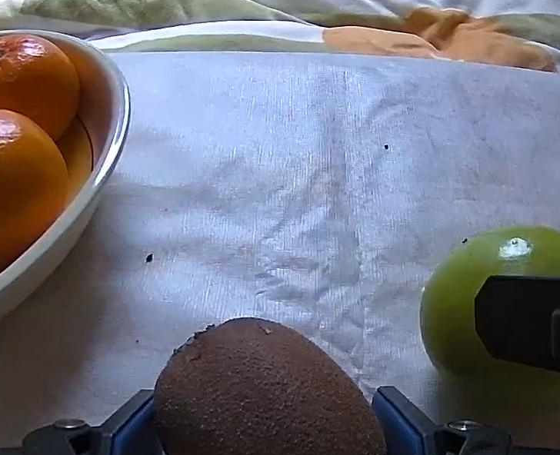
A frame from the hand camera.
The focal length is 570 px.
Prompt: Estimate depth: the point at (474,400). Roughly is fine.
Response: 16 cm

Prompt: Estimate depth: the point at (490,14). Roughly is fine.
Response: 69 cm

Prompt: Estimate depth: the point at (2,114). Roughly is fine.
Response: 18 cm

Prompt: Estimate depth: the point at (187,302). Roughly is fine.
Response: 19 cm

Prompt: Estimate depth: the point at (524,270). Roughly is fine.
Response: 14 cm

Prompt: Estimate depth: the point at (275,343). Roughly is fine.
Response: 13 cm

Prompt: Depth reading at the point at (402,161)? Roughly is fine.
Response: 24 cm

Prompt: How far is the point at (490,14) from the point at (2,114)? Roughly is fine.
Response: 68 cm

